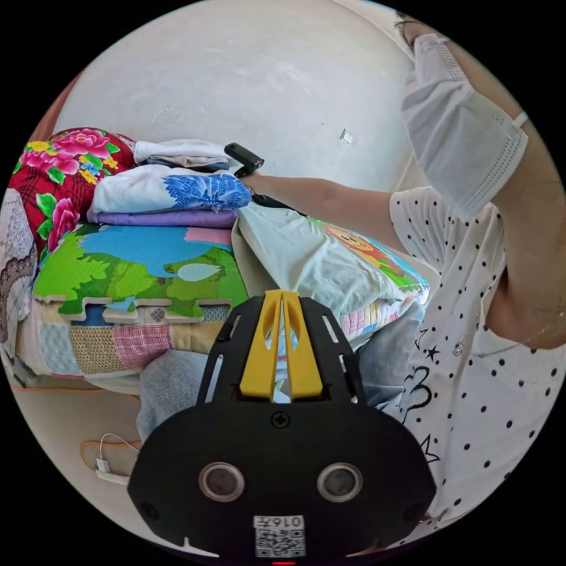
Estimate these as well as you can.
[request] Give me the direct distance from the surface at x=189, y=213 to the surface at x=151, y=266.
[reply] roughly 23.0 centimetres
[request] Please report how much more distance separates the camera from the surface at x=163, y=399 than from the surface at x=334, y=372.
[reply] roughly 7.1 centimetres
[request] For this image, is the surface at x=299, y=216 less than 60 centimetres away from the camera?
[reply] no
